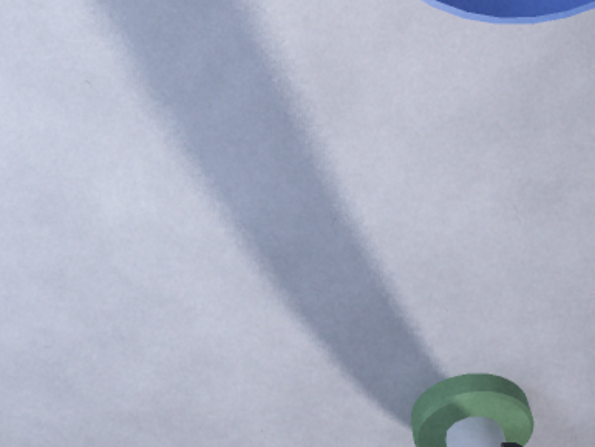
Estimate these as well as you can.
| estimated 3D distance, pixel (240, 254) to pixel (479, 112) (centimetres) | 17.0 |
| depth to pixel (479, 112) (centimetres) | 39.0 |
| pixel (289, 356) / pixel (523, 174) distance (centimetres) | 20.6 |
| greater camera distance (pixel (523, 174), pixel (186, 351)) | pixel (186, 351) |
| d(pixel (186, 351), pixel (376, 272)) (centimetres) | 14.7 |
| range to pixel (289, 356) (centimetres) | 50.3 |
